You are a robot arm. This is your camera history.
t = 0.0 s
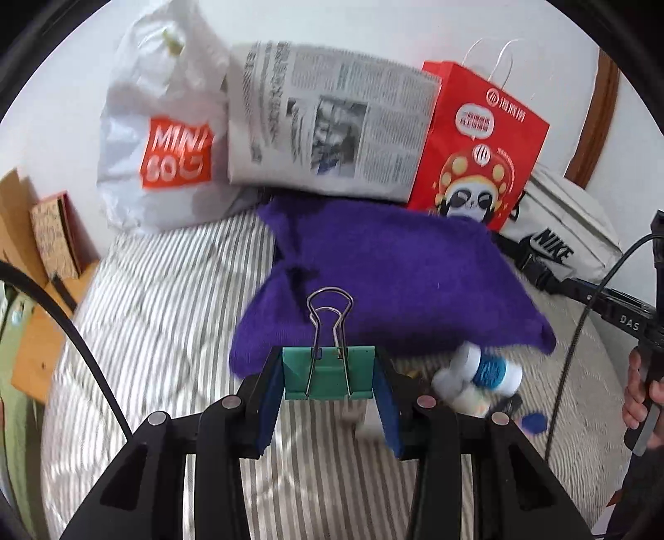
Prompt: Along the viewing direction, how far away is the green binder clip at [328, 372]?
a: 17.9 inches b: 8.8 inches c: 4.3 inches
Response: c: 4.3 inches

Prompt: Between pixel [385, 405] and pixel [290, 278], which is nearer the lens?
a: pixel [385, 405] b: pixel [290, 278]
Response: a: pixel [385, 405]

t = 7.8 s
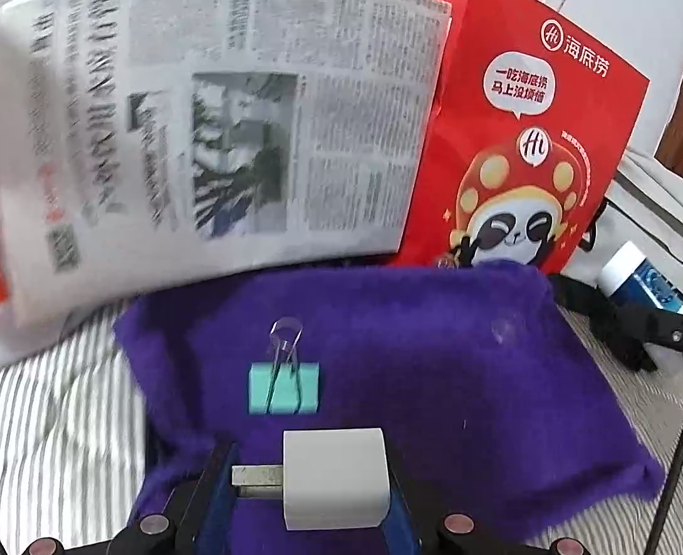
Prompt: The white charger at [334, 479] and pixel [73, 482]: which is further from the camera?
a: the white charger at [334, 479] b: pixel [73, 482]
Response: b: pixel [73, 482]

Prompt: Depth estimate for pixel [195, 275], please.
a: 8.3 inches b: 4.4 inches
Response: a: 8.3 inches

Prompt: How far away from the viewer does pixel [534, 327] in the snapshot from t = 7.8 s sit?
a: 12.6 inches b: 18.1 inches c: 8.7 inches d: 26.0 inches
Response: a: 12.6 inches

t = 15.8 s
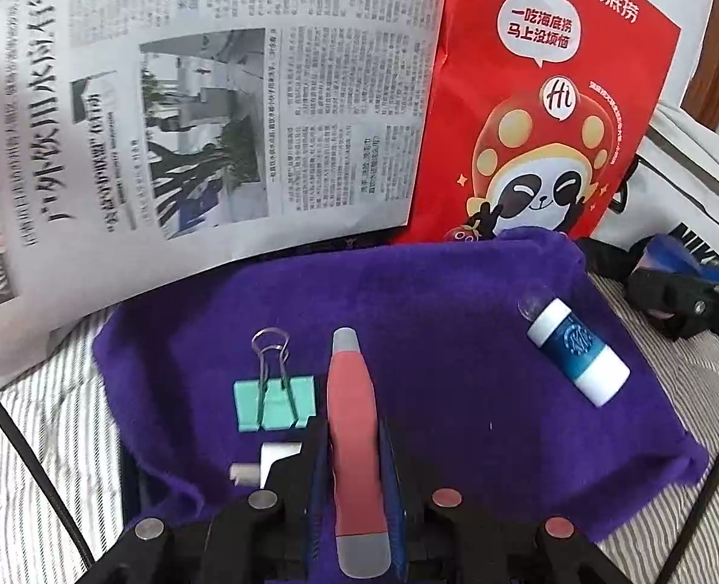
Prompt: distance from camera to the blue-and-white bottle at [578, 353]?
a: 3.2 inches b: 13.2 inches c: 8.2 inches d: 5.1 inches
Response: c: 8.2 inches

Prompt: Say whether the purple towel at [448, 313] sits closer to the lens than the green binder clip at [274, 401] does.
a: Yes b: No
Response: b: No

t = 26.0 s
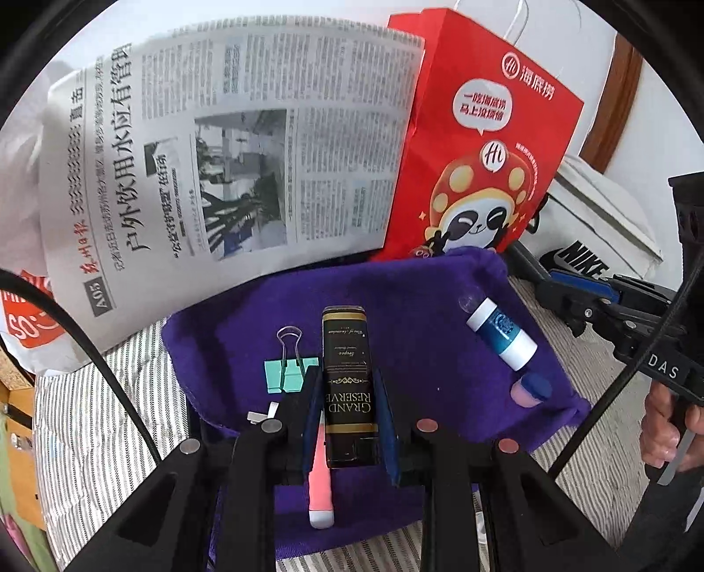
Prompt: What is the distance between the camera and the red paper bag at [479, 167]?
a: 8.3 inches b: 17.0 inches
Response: a: 8.3 inches

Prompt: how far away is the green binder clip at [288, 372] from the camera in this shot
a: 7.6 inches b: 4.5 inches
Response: a: 7.6 inches

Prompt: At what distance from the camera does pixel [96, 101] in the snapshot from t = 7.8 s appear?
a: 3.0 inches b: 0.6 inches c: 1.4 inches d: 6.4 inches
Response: d: 6.4 inches

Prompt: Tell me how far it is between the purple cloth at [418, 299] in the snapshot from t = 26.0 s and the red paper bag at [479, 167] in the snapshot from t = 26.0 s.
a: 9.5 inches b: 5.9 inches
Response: b: 5.9 inches

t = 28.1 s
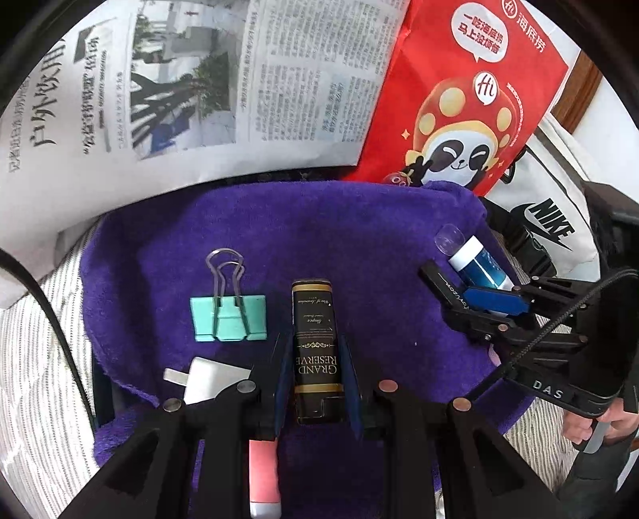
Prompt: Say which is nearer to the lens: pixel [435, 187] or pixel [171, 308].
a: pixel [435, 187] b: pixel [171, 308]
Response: b: pixel [171, 308]

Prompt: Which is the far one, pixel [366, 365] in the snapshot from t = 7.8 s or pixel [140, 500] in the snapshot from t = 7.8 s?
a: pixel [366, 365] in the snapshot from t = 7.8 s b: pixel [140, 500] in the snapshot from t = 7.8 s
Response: a: pixel [366, 365] in the snapshot from t = 7.8 s

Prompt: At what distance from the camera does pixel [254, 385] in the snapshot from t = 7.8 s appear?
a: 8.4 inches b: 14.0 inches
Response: a: 8.4 inches

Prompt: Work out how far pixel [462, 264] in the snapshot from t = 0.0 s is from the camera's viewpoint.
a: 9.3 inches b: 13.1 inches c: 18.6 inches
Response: b: 13.1 inches

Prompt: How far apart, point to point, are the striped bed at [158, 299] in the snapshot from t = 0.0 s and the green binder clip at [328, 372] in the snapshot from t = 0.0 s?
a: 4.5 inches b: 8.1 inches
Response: b: 8.1 inches

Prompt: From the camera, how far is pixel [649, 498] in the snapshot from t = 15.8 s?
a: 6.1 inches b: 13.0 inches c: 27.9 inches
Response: a: 6.1 inches

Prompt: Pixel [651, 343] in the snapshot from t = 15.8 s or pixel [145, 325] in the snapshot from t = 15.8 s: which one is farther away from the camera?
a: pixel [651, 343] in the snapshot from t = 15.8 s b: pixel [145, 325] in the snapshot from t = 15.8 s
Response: a: pixel [651, 343] in the snapshot from t = 15.8 s

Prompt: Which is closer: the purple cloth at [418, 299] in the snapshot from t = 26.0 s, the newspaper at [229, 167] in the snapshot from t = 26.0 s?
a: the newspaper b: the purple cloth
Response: a: the newspaper

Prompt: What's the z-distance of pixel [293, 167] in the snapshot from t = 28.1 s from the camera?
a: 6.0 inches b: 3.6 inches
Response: a: 6.0 inches

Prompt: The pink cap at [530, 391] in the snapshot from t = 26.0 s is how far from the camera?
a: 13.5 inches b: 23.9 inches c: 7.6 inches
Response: c: 7.6 inches

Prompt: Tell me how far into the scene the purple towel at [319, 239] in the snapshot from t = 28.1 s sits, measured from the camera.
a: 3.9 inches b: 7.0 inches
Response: b: 7.0 inches

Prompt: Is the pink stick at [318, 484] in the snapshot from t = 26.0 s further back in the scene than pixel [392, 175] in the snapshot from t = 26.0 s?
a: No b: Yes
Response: a: No

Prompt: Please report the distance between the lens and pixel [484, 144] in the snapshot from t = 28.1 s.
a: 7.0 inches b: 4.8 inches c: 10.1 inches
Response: a: 7.0 inches

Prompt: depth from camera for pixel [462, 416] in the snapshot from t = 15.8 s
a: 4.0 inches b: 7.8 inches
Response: b: 7.8 inches

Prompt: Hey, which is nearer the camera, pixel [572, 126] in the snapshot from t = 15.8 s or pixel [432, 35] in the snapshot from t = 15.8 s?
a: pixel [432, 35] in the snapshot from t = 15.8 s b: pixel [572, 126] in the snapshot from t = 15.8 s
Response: a: pixel [432, 35] in the snapshot from t = 15.8 s

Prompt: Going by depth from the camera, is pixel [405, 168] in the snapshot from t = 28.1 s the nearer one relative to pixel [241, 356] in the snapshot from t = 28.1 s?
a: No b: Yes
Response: a: No

